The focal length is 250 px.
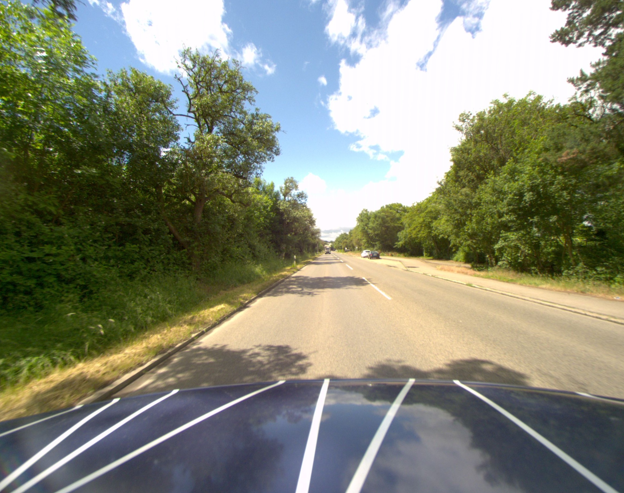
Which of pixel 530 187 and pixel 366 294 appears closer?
pixel 366 294

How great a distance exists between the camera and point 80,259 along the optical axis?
6.89 m

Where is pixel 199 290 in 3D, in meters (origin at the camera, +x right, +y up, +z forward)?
(-4.60, -1.83, 10.66)

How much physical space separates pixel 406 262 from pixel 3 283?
27.8m

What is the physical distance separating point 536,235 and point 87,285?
1812 cm

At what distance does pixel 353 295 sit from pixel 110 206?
8382mm

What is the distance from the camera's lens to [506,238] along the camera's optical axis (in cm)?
1326

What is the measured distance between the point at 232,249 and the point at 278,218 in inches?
514

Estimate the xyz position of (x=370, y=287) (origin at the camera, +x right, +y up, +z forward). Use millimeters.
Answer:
(2491, -1718, 10442)

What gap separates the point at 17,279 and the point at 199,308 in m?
3.94

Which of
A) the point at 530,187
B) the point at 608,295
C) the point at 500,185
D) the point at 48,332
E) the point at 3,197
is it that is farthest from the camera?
the point at 500,185

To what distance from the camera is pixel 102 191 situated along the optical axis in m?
8.53

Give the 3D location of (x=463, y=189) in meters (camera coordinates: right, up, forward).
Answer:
(10.59, 3.96, 16.99)

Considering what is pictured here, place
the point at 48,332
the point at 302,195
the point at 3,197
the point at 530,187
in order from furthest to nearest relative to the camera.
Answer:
the point at 302,195
the point at 530,187
the point at 3,197
the point at 48,332

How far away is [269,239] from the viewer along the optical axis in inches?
1117

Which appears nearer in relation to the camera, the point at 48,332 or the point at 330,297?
the point at 48,332

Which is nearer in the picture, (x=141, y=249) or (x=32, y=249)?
(x=32, y=249)

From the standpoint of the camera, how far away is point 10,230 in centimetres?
622

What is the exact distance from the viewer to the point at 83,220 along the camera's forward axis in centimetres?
769

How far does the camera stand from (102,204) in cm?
835

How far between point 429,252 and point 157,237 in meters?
48.7

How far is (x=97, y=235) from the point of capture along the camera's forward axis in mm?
7477

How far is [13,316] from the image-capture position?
5.34m
